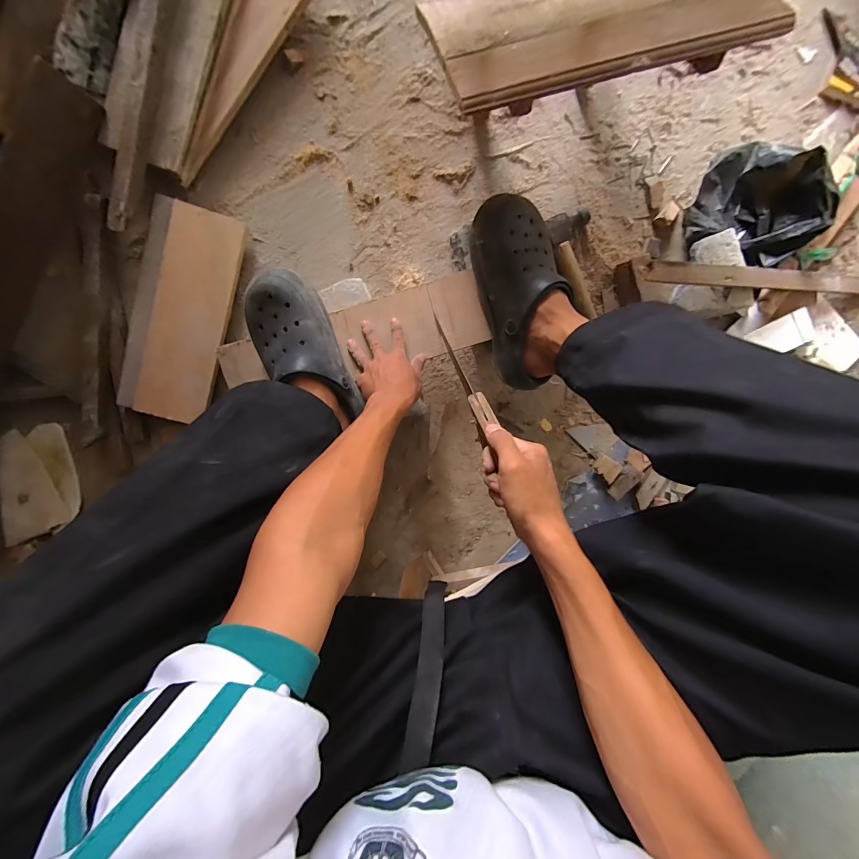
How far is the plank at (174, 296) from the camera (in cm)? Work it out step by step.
Edges: (201, 207), (158, 418)
True size ≈ 35.8 cm
Size in the image = √((201 - 158)² + (418 - 207)²) = 215 px
Focal length ≈ 360 px
Depth = focal length · true size / size in the image = 360 · 35.8 / 215 = 59.9 cm
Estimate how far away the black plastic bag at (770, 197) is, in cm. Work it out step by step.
Edges: (686, 211), (837, 210)
True size ≈ 24.4 cm
Size in the image = √((837 - 686)² + (211 - 210)²) = 151 px
Depth = focal length · true size / size in the image = 360 · 24.4 / 151 = 58.2 cm
